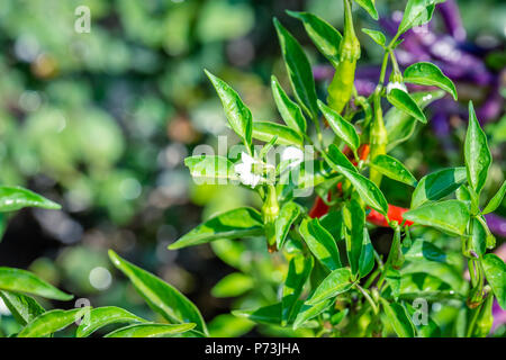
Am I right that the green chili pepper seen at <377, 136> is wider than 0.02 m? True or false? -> False.
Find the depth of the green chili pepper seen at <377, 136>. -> 0.433 m.
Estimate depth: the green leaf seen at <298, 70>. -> 0.474 m.
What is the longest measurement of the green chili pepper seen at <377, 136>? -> 0.047 m.
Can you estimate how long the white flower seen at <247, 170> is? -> 0.017 m.
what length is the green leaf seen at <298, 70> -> 0.060 m.
